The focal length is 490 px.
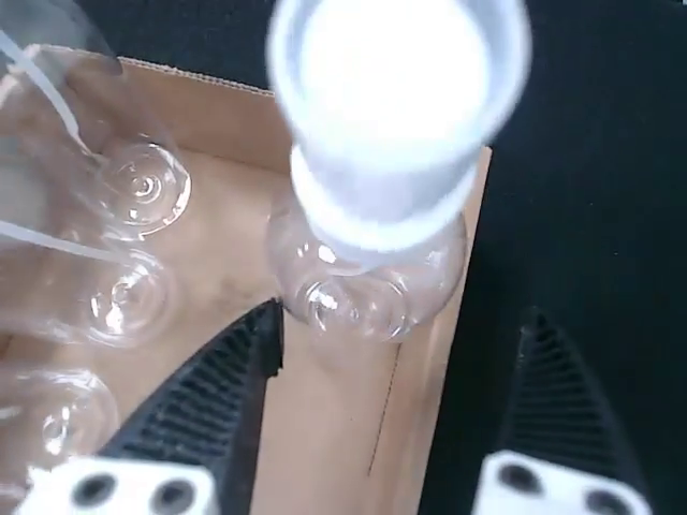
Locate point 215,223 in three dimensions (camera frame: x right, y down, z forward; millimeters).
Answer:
(-46, -11, 185)

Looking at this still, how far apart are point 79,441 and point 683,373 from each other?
0.683 feet

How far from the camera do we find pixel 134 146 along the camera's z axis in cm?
19.3

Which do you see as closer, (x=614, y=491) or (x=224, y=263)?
(x=614, y=491)

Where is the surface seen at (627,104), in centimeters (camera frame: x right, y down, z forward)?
(11.7, -5.9, 19.8)

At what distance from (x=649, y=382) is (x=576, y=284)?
0.040m

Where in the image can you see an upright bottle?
[365,279]

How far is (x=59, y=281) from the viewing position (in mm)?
181

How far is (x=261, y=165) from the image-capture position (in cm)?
19.3

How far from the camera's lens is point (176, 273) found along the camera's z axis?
0.181 metres

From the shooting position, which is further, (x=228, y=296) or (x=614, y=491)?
(x=228, y=296)

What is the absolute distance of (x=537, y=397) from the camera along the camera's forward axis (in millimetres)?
94

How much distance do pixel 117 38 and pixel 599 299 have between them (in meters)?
0.224

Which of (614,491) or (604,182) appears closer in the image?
(614,491)

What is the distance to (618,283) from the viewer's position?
179 millimetres

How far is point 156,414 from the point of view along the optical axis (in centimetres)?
9.0

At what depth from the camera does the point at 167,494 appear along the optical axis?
0.076 meters

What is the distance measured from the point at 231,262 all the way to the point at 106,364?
0.055 meters
